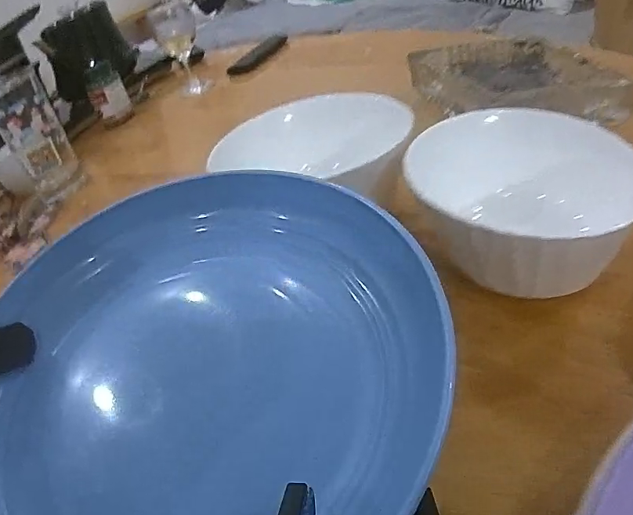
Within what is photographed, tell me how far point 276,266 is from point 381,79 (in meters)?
0.372

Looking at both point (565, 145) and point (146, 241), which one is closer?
point (146, 241)

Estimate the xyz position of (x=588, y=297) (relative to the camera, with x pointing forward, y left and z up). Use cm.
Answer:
(21.5, -13.5, -1.4)

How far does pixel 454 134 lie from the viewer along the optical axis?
250 mm

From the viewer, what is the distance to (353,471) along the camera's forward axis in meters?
0.130

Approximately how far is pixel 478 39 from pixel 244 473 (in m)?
0.608

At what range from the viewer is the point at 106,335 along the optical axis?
19.5 centimetres

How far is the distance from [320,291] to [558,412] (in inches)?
4.29

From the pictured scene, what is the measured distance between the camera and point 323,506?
0.125 metres

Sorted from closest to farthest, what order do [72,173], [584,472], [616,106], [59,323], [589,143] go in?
[584,472] → [59,323] → [589,143] → [616,106] → [72,173]

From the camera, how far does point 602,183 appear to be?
21.9cm

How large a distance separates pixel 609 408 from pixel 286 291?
14.2cm

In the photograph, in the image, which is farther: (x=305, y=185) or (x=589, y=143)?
(x=589, y=143)

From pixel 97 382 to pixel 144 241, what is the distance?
0.217 feet

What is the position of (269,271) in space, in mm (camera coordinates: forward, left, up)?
(194, 19, -5)

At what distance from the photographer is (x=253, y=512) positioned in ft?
0.436

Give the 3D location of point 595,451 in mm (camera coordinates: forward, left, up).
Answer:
(155, -110, -71)

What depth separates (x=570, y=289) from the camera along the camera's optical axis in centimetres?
19.8

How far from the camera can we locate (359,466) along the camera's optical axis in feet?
0.427

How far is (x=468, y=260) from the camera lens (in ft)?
0.678

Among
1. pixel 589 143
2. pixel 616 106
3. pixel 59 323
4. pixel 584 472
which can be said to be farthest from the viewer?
pixel 616 106

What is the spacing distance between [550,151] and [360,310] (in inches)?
6.26

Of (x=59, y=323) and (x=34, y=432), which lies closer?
(x=34, y=432)
